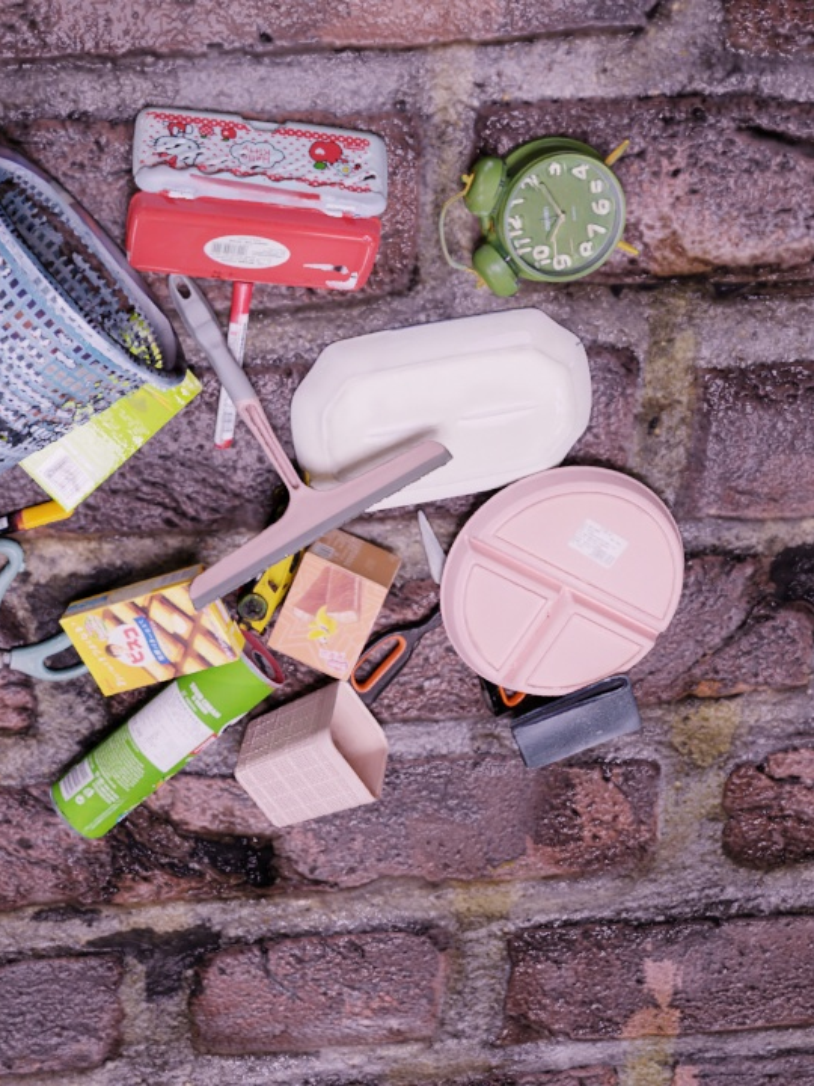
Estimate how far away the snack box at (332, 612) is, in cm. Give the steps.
Edges: (363, 539), (308, 666)
Actual span across the view ≈ 12.1 cm
Span in the image = √((363 − 308)² + (666 − 539)²) = 138 px
Focal length ≈ 1380 px
Depth = focal length × actual span / span in the image = 1380 × 12.1 / 138 = 121.0 cm
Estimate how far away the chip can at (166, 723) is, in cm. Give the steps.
Edges: (64, 819), (266, 649)
Actual span across the view ≈ 24.2 cm
Span in the image = √((266 − 64)² + (819 − 649)²) = 264 px
Depth = focal length × actual span / span in the image = 1380 × 24.2 / 264 = 126.5 cm
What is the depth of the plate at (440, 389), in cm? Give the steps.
Edges: (292, 436), (592, 385)
Actual span across the view ≈ 26.2 cm
Span in the image = √((592 − 292)² + (436 − 385)²) = 304 px
Depth = focal length × actual span / span in the image = 1380 × 26.2 / 304 = 118.9 cm
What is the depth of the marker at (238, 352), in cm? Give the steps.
Edges: (243, 282), (222, 448)
Actual span across the view ≈ 14.2 cm
Span in the image = √((243 − 222)² + (448 − 282)²) = 167 px
Depth = focal length × actual span / span in the image = 1380 × 14.2 / 167 = 117.3 cm
